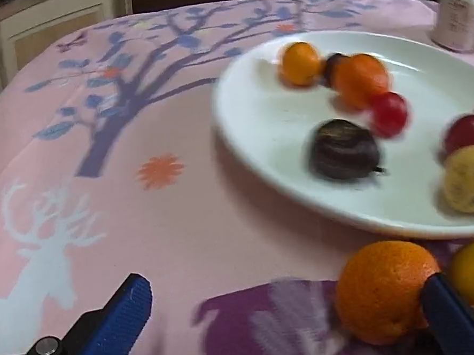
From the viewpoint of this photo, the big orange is 4.5 in away.
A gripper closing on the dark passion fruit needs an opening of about 1.7 in.
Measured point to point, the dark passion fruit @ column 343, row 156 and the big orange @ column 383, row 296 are 3.6 in apart.
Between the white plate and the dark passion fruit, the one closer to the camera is the dark passion fruit.
